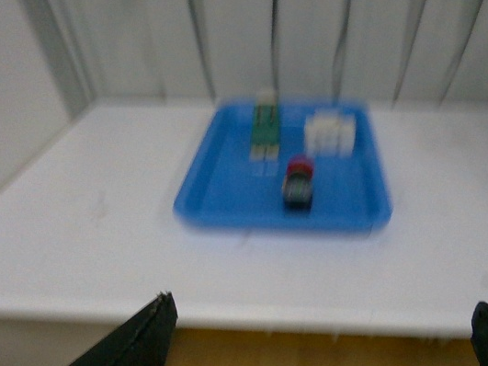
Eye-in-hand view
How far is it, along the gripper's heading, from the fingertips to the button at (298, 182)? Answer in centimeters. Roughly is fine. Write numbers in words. Thirty-five centimetres
